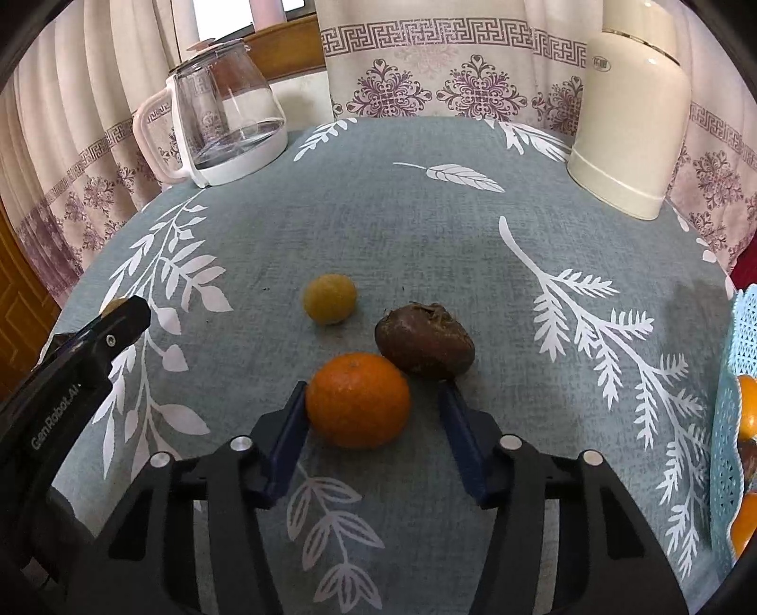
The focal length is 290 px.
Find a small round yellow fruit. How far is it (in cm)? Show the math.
Pixel: (330, 297)
Edge pixels: (305, 311), (355, 286)
Size in the image = sqrt((355 - 305)**2 + (311 - 286)**2) = 56 px
True size ~ 2.9 cm
Distance = focal length * true size / size in the image = 290 * 2.9 / 56 = 15.0 cm
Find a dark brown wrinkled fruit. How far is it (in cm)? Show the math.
Pixel: (421, 338)
Edge pixels: (392, 310), (457, 375)
Size in the image = sqrt((457 - 392)**2 + (375 - 310)**2) = 92 px
True size ~ 3.8 cm
Distance = focal length * true size / size in the image = 290 * 3.8 / 92 = 12.0 cm
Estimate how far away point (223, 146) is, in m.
0.288
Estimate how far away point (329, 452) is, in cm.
11.2
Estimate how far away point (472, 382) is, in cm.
12.4
